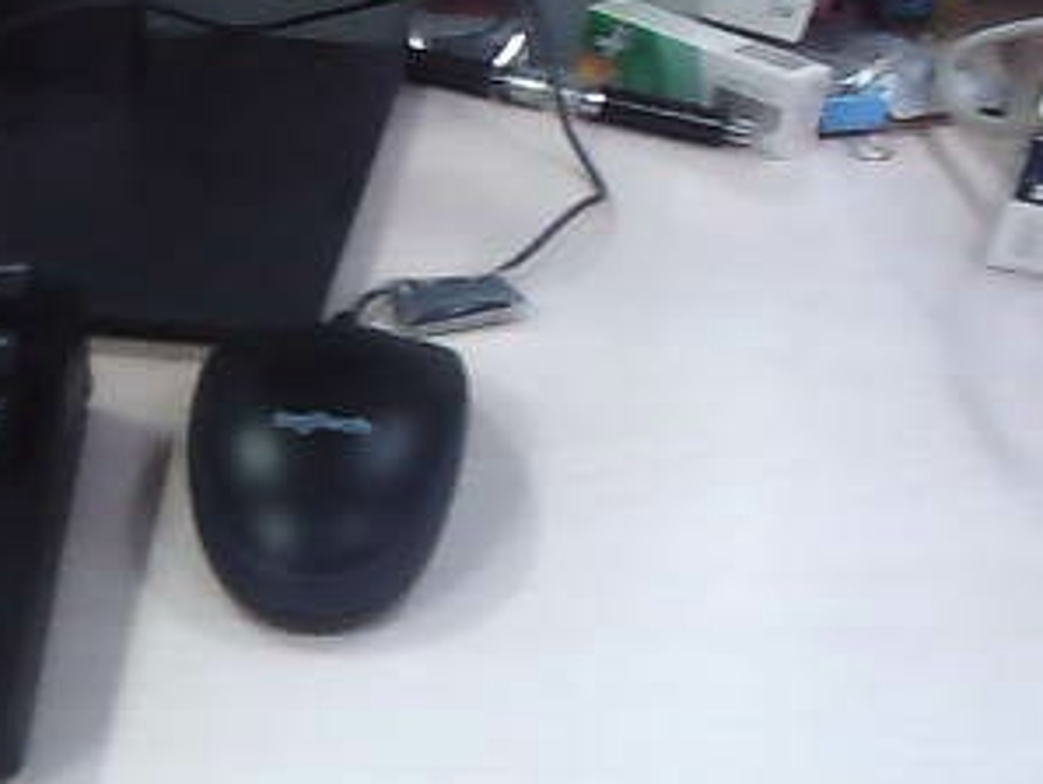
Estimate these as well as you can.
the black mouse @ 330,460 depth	32.7 centimetres
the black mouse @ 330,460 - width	5.8 centimetres
